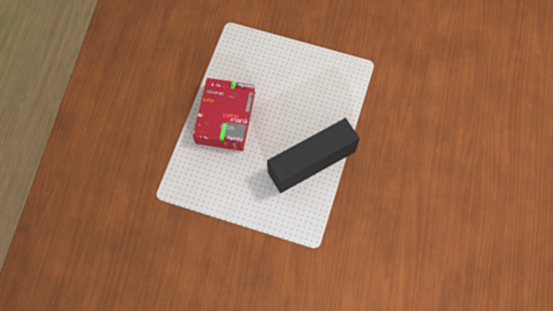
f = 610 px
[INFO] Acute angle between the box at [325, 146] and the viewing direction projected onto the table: 61°
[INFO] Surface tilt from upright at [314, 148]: 90°
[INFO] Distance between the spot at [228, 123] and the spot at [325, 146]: 0.172 metres
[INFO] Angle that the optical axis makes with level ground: 69°
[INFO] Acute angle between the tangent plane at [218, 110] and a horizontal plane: 0°
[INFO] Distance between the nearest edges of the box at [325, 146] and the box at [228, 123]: 0.058 metres
